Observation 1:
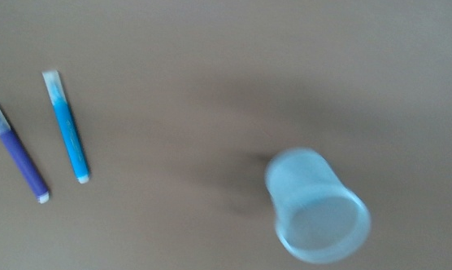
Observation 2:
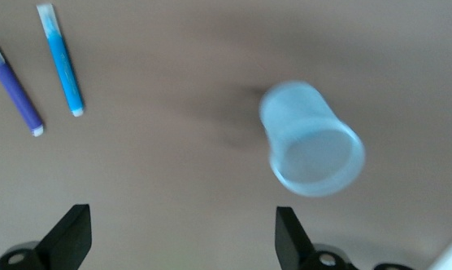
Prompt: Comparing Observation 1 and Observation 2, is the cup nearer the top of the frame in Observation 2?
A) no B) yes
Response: B) yes

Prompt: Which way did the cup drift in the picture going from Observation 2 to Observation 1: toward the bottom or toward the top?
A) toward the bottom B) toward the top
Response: A) toward the bottom

